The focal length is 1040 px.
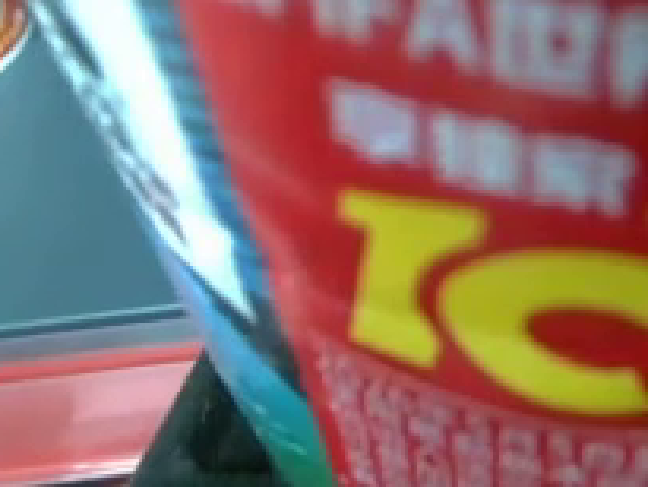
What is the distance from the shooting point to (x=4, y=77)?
1.203 ft

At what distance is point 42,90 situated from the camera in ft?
1.19

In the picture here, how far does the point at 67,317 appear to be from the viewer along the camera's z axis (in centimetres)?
30.9

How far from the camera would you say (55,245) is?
1.063 feet
